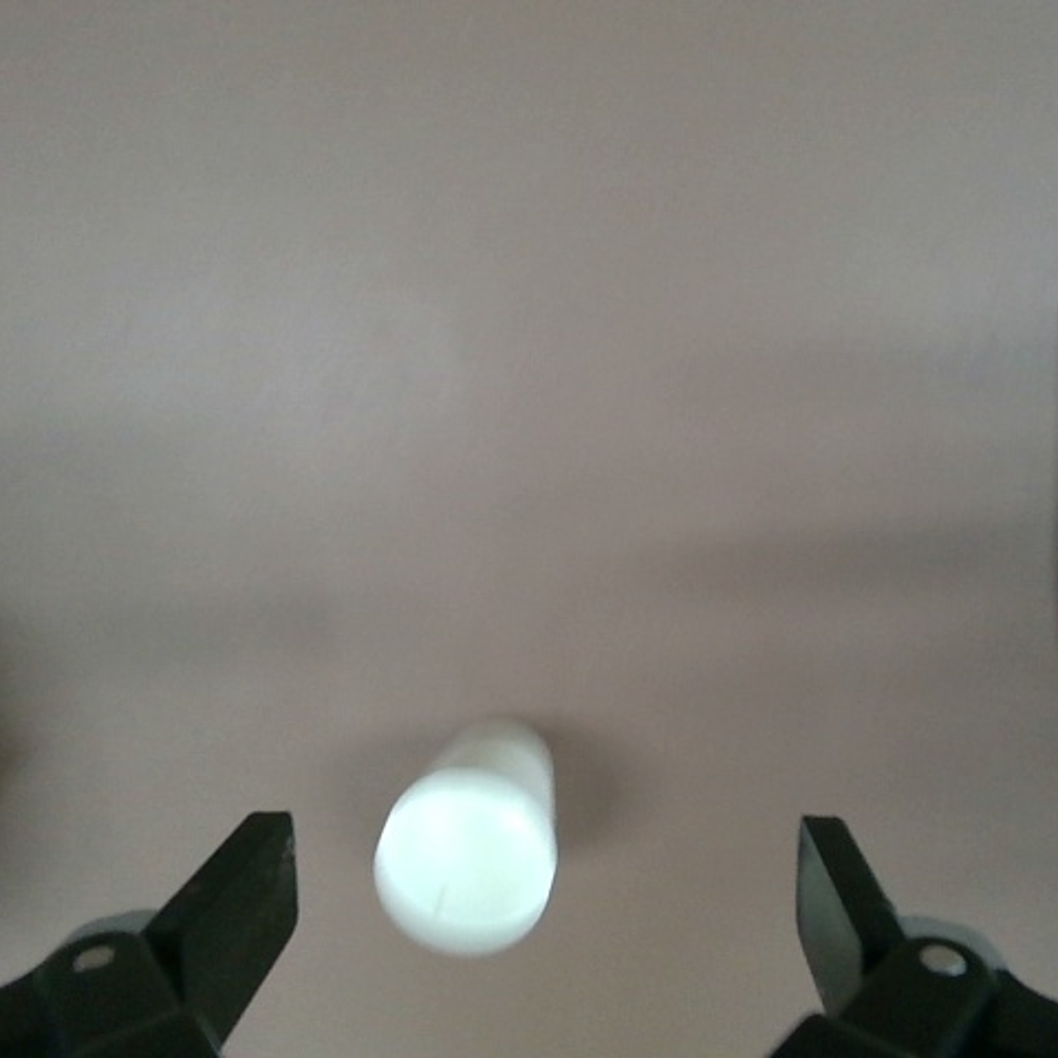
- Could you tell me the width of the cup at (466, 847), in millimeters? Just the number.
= 76
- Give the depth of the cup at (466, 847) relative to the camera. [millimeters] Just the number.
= 374
